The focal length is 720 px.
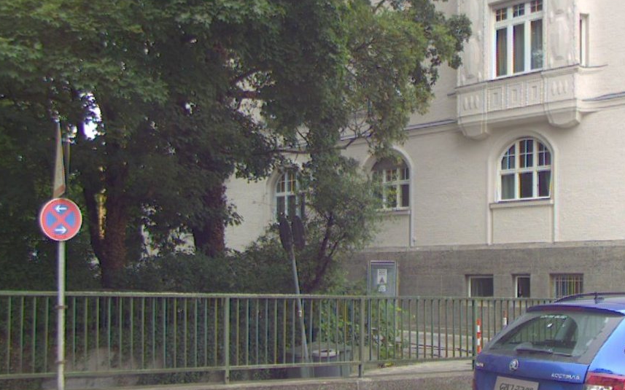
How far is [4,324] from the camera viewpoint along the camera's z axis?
13.0m

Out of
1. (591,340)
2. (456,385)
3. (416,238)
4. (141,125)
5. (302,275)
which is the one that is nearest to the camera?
(591,340)

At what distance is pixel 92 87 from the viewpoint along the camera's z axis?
8.61m

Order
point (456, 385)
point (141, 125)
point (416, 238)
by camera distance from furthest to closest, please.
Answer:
1. point (416, 238)
2. point (141, 125)
3. point (456, 385)

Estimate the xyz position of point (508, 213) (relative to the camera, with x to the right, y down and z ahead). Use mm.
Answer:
(5997, 571, 21750)

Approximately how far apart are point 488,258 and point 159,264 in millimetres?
11252

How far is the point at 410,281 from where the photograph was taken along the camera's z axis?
23752 millimetres

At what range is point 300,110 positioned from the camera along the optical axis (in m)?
11.4

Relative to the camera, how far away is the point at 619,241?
63.6ft

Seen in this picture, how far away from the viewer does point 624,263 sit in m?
19.2

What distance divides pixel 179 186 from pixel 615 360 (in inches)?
353

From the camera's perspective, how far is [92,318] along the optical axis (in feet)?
44.9

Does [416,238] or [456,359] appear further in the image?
[416,238]

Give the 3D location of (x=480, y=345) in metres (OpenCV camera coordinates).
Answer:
(1.25, 1.07, 5.22)

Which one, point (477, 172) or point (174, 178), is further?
point (477, 172)

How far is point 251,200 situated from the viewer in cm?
2918

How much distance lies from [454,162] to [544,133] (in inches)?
121

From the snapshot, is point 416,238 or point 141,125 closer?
point 141,125

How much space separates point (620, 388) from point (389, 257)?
1968 centimetres

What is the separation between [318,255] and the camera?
15.6 meters

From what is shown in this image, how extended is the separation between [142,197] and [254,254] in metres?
3.12

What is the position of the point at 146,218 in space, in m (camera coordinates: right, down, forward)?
(-3.63, 0.51, 15.90)

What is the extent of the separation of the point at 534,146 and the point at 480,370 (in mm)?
17769
